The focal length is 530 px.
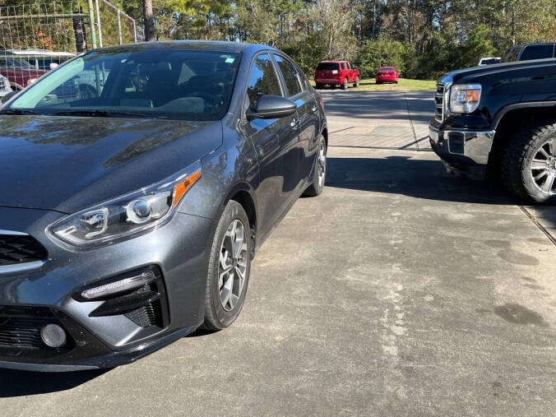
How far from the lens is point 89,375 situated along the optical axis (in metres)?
2.64

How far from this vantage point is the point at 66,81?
3908mm

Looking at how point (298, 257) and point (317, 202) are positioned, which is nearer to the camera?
point (298, 257)

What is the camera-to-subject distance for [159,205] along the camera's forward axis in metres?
2.38

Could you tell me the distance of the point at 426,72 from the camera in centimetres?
5385

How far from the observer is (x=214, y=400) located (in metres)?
2.43

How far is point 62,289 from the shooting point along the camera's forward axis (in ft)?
6.96

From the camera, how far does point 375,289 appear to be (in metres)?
3.58

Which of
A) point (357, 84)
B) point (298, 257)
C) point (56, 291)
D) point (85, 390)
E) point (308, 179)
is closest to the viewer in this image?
point (56, 291)

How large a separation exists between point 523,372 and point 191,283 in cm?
168

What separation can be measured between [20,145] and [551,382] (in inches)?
115

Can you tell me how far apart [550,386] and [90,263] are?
2.16m

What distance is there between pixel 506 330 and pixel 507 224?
214 cm

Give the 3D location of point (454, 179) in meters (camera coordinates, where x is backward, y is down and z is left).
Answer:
(-6.90, -0.37, -2.28)

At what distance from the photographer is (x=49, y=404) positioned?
95.2 inches

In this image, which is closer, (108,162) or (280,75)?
(108,162)

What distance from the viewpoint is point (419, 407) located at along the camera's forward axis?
239cm

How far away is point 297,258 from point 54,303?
2.29m

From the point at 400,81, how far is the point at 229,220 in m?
42.4

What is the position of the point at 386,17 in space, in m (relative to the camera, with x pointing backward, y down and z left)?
(-73.74, -26.68, -15.11)

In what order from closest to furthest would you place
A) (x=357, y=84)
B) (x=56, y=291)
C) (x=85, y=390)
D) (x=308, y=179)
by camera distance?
(x=56, y=291) < (x=85, y=390) < (x=308, y=179) < (x=357, y=84)

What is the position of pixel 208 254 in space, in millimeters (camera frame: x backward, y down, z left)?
(-2588, 224, 339)

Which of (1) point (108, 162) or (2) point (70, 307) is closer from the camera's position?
(2) point (70, 307)
